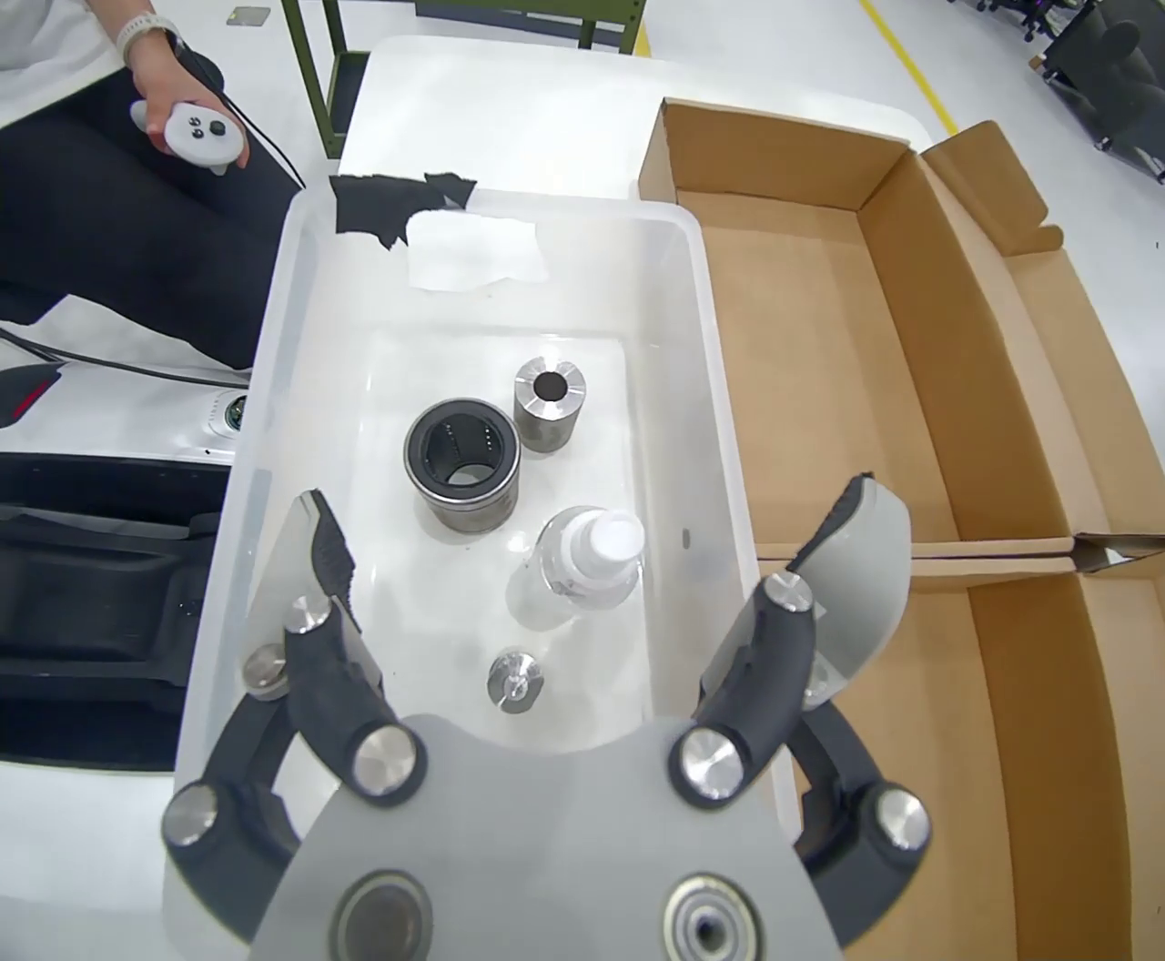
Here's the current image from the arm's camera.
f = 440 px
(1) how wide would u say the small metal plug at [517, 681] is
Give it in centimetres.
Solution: ~2.3 centimetres
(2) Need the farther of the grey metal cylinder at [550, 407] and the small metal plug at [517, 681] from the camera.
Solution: the grey metal cylinder
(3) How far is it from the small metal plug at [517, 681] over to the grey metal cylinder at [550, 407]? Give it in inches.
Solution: ~5.0 inches
